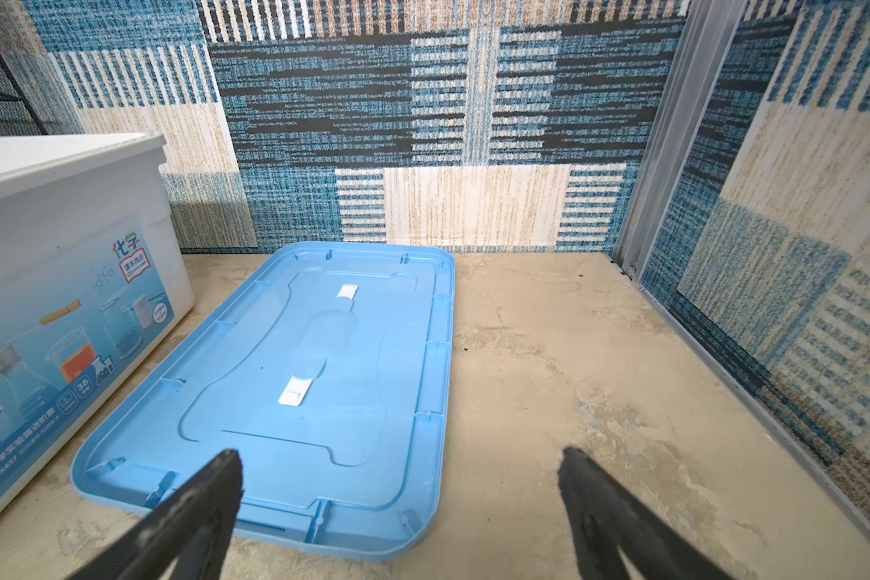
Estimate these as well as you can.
Input: How much left-right adjustment before the fingers are lined up with the white bin near (66, 288) (mm)? Positive means right.
Output: -233
Input: how far ahead of the gripper tips is the white bin near (66, 288) along its axis
Answer in mm.
Output: 145
